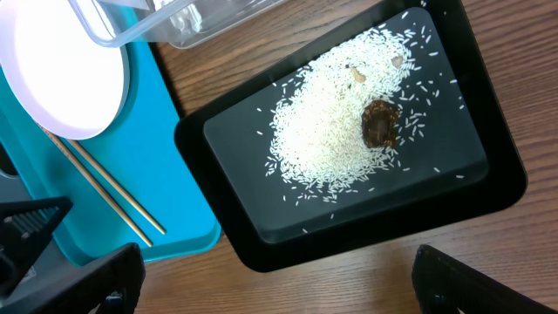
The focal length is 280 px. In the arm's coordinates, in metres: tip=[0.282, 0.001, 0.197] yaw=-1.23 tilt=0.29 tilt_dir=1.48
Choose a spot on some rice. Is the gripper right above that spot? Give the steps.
Rice: pixel (331, 140)
Where the gripper would land: (331, 131)
Error right in the picture ≈ 0.001 m
Error up in the picture ≈ -0.010 m
Picture right, in the arm's axes = (cos(yaw), sin(yaw)) = (cos(-1.23), sin(-1.23)) = (0.334, -0.942)
Picture up, in the arm's axes = (-sin(yaw), cos(yaw)) = (0.942, 0.334)
Move = error right × picture right + error up × picture up = 0.001 × (0.334, -0.942) + (-0.010) × (0.942, 0.334) = (-0.009, -0.004) m
Goal = tip + move = (0.282, 0.001) + (-0.009, -0.004) = (0.273, -0.003) m
Distance to move = √((-0.009)² + (-0.004)²) = 0.010 m
Lined up (within 0.02 m)? 0.010 < 0.02, so yes
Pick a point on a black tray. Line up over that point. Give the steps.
Black tray: pixel (254, 214)
Where the gripper would land: (331, 131)
Error right in the picture ≈ -0.084 m
Error up in the picture ≈ -0.105 m
Picture right, in the arm's axes = (cos(yaw), sin(yaw)) = (cos(-1.23), sin(-1.23)) = (0.334, -0.942)
Picture up, in the arm's axes = (-sin(yaw), cos(yaw)) = (0.942, 0.334)
Move = error right × picture right + error up × picture up = -0.084 × (0.334, -0.942) + (-0.105) × (0.942, 0.334) = (-0.127, 0.044) m
Goal = tip + move = (0.282, 0.001) + (-0.127, 0.044) = (0.155, 0.045) m
Distance to move = √((-0.127)² + 0.044²) = 0.134 m
Lined up before moving (within 0.02 m)? 0.134 ≥ 0.02, so no
